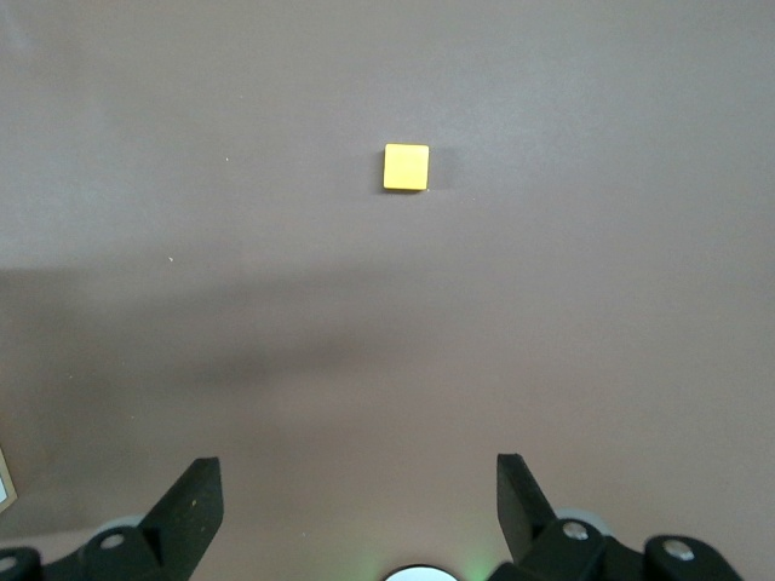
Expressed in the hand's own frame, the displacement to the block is 3 centimetres right, 16 centimetres up and 40 centimetres forward.
